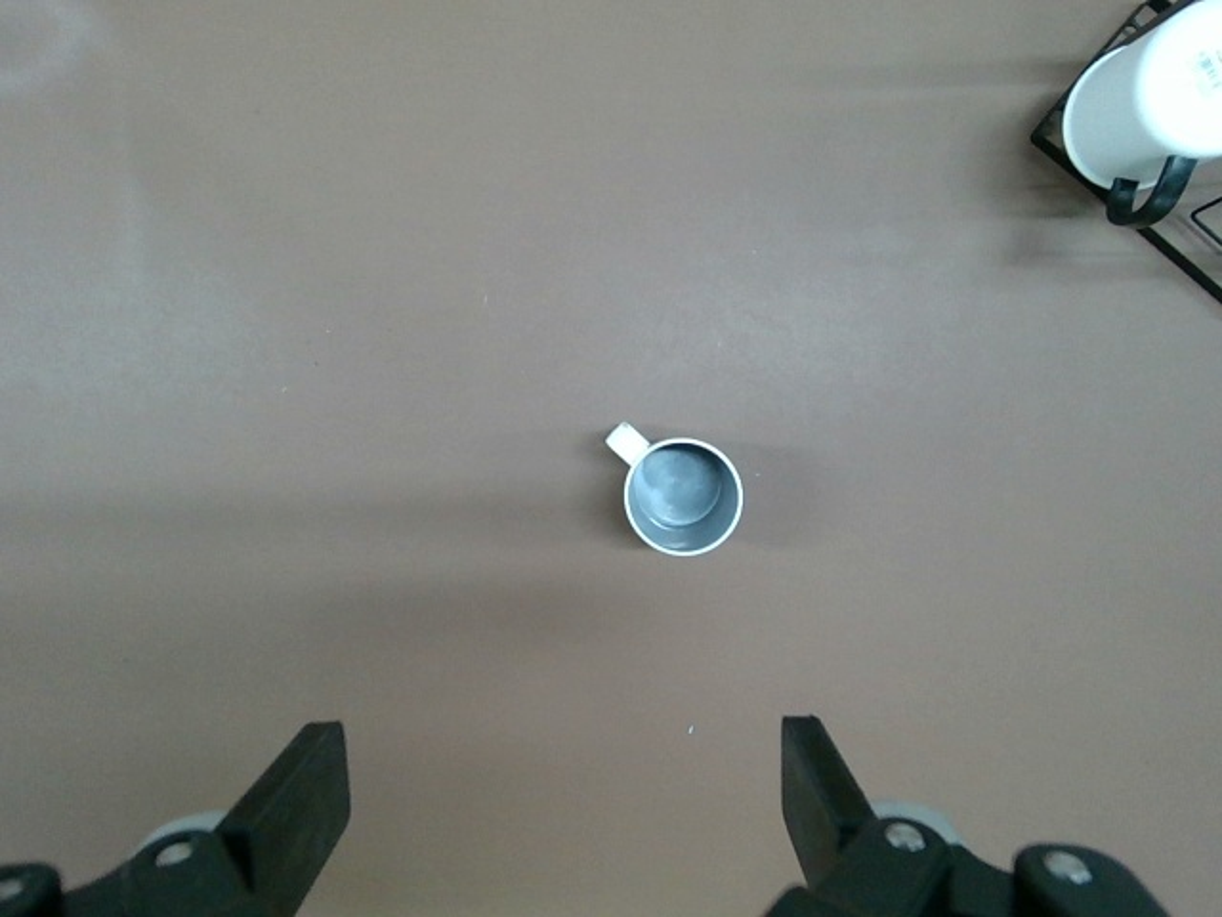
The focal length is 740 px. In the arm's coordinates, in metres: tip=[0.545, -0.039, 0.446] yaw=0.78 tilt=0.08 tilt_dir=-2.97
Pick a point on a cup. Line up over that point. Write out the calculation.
Cup: pixel (680, 486)
Where the gripper would land: (629, 504)
Offset right in the image ≈ 0.039 m
Offset up in the image ≈ 0.009 m
Image right, in the arm's axes = (cos(yaw), sin(yaw)) = (cos(0.78), sin(0.78)) = (0.711, 0.703)
Image up, in the arm's axes = (-sin(yaw), cos(yaw)) = (-0.703, 0.711)
Move = offset right × image right + offset up × image up = 0.039 × (0.711, 0.703) + 0.009 × (-0.703, 0.711) = (0.021, 0.034) m
Goal = tip + move = (0.545, -0.039) + (0.021, 0.034) = (0.566, -0.005) m
Length of the move = √(0.021² + 0.034²) = 0.040 m
Lined up already (within 0.02 m)? 0.040 ≥ 0.02, so no
